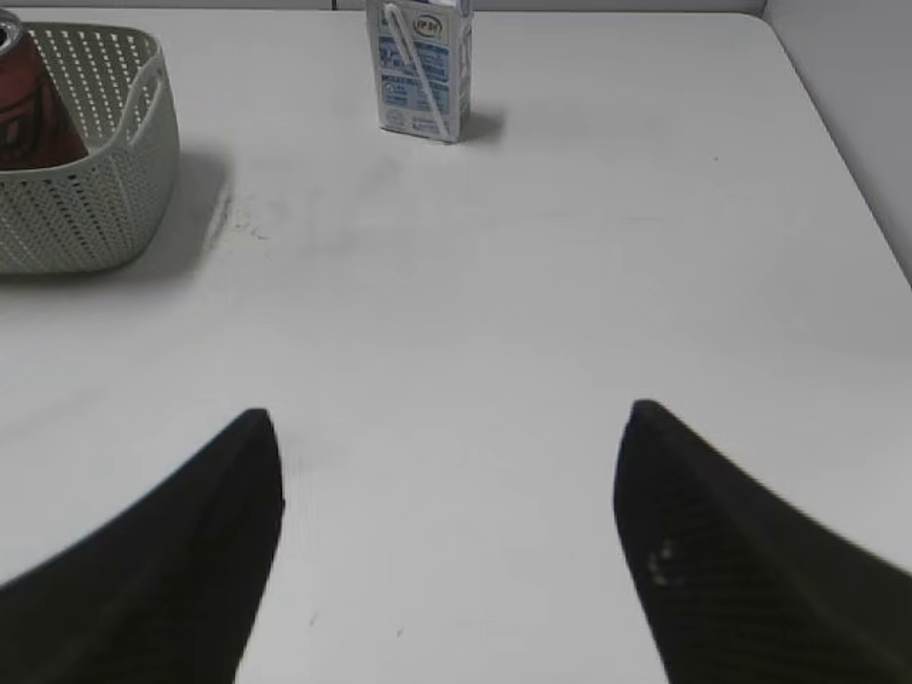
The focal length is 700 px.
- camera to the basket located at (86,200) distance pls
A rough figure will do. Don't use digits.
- Three hundred eighty-nine millimetres.
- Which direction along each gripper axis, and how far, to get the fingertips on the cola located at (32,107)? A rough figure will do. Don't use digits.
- Two hundred nineteen millimetres to the left; nineteen millimetres up; two hundred ninety-six millimetres forward.
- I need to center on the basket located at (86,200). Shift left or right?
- Left.
